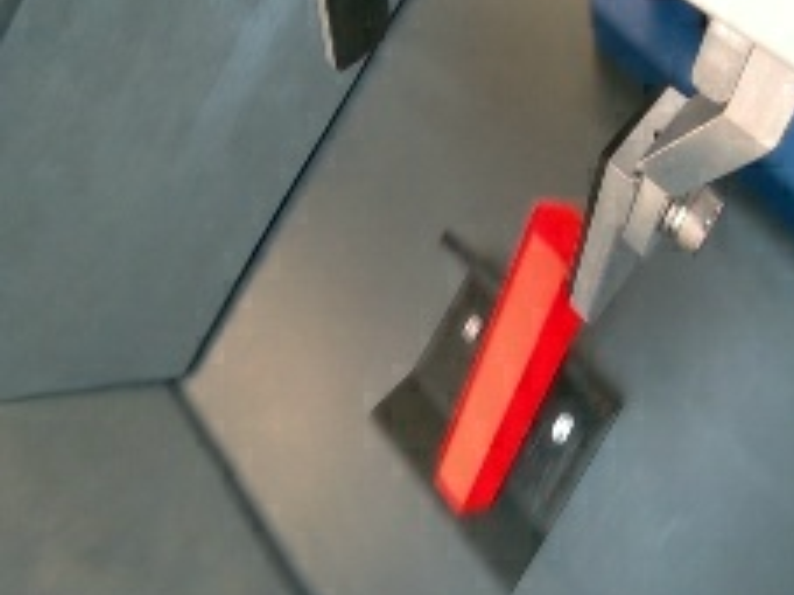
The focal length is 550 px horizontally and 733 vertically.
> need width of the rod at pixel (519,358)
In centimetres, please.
roughly 3.8 cm
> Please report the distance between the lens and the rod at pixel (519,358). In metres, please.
About 0.273 m from the camera.
